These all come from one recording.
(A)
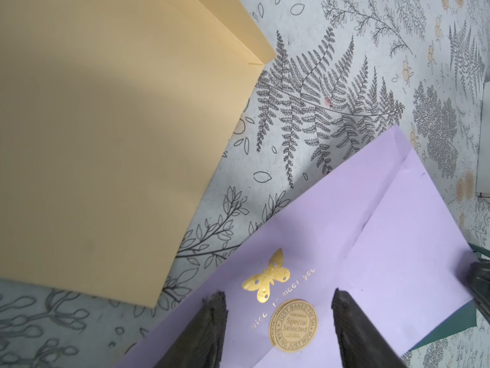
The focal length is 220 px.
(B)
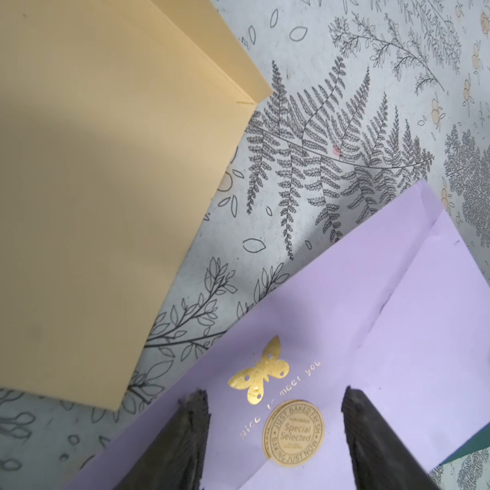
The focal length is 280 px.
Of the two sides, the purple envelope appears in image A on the right.
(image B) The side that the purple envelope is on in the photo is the right.
